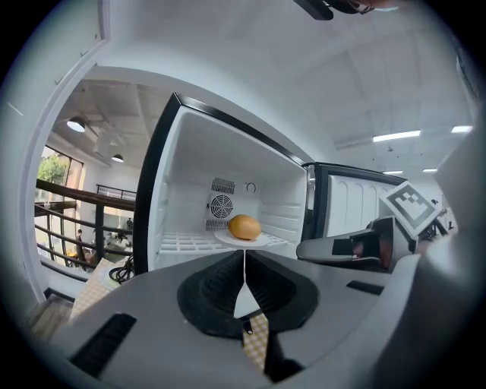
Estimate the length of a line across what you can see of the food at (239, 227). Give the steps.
Actual size ≈ 8.7 cm
Edge pixels: (228, 227), (260, 227)
Apparent size = 260 - 228 = 32 px
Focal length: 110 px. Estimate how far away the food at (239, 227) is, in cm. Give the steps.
Distance from the camera = focal length × actual size / apparent size = 110 × 8.7 / 32 = 29.9 cm
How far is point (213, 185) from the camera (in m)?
0.384
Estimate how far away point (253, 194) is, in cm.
47.9
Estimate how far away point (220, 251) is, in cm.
22.5
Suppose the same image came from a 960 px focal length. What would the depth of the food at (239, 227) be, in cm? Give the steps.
Distance from the camera = focal length × actual size / apparent size = 960 × 8.7 / 32 = 261.0 cm
